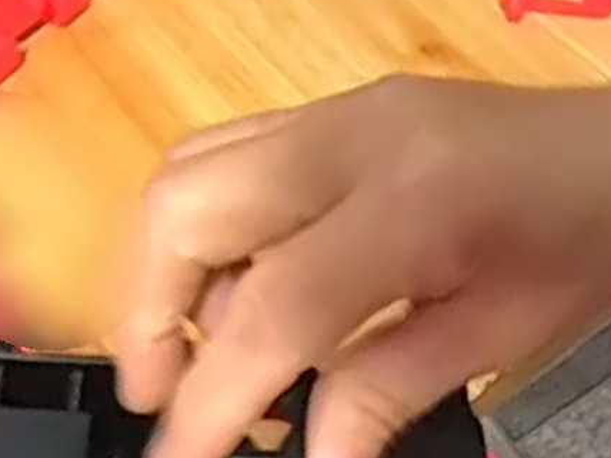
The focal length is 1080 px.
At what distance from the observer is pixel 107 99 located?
1.642ft

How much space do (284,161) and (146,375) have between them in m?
0.05

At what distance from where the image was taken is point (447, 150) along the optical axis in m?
0.20

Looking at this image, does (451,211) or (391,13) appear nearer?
(451,211)

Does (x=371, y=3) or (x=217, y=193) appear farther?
(x=371, y=3)

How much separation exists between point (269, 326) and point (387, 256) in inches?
1.03

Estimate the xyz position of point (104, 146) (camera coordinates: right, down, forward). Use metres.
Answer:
(-0.090, -0.037, 0.490)

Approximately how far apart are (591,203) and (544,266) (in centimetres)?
1.6

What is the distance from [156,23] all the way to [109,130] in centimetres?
6.8

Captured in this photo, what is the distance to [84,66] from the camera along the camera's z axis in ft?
1.68

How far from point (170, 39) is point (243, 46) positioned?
0.04 meters

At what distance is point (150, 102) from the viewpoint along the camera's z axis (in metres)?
0.50

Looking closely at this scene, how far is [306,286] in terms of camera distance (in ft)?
0.66

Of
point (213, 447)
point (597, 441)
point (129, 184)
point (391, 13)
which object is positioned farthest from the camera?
point (597, 441)

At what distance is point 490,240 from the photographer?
0.20 metres

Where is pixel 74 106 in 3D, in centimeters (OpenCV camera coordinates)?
(-10.5, -5.6, 50.0)

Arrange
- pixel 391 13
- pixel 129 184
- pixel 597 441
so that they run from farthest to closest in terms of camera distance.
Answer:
pixel 597 441 → pixel 391 13 → pixel 129 184

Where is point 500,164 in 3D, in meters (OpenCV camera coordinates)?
(0.036, -0.012, 0.198)

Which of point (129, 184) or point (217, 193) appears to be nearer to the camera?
point (217, 193)

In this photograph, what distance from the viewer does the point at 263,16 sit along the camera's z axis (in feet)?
1.74

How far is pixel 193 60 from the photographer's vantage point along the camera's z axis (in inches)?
20.18

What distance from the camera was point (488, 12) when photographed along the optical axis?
1.730ft
